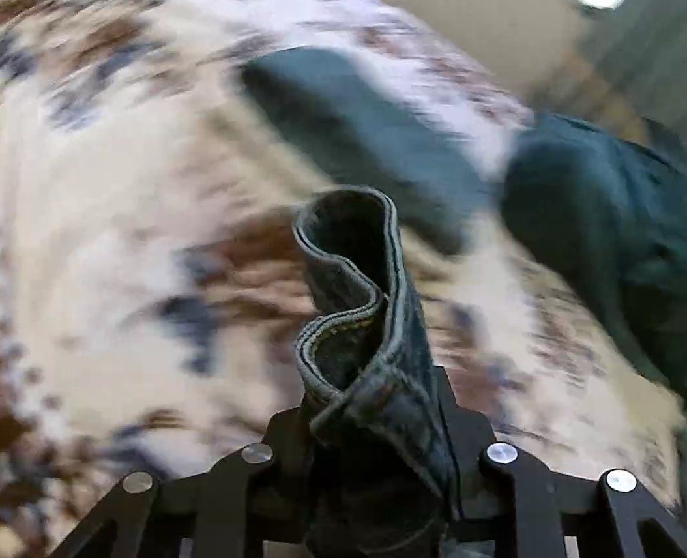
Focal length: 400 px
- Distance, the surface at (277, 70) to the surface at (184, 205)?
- 18.6 cm.
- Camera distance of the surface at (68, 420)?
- 16.9 cm.
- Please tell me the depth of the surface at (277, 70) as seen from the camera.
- 37.5 cm.
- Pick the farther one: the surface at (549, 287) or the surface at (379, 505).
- The surface at (549, 287).
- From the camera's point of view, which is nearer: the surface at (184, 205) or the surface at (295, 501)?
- The surface at (295, 501).
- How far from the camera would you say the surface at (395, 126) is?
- 46.6 cm.
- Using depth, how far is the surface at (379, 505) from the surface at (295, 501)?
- 2.0 cm.
